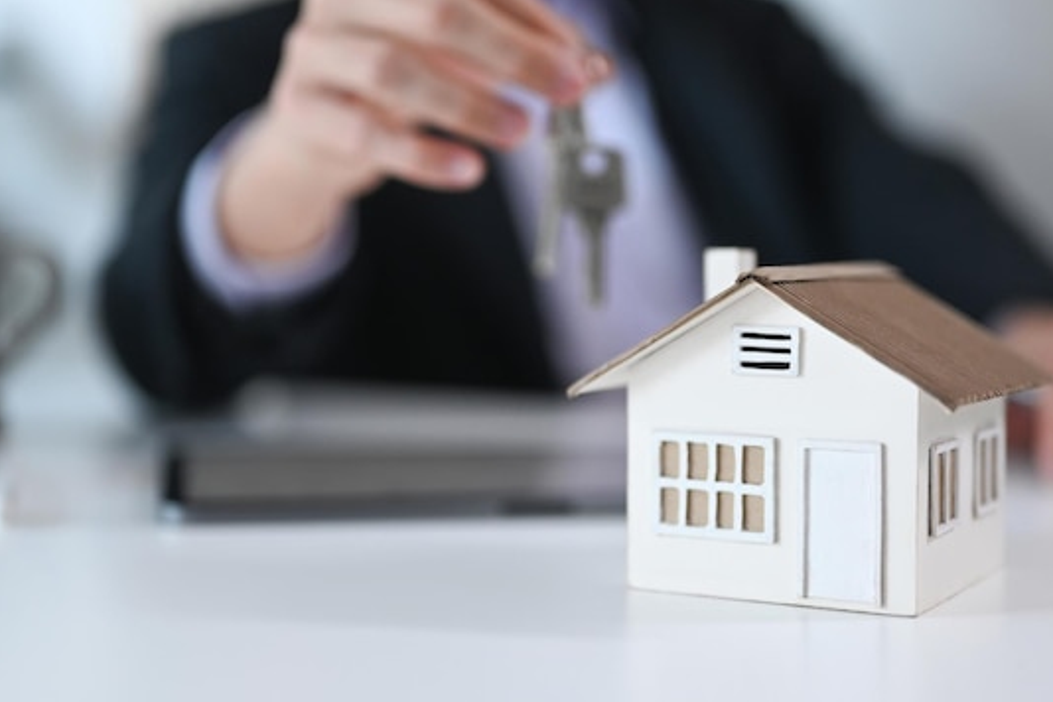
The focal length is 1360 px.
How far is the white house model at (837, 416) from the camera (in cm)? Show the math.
Endpoints: (572, 386), (1045, 383)
Real size ≈ 14.8 cm
Size in the image = √((1045 - 572)² + (386 - 383)²) = 473 px
Depth = focal length × real size / size in the image = 1360 × 14.8 / 473 = 42.6 cm
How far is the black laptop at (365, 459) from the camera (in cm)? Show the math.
Endpoints: (164, 451), (624, 451)
Real size ≈ 23.9 cm
Size in the image = 624 - 164 = 460 px
Depth = focal length × real size / size in the image = 1360 × 23.9 / 460 = 70.7 cm
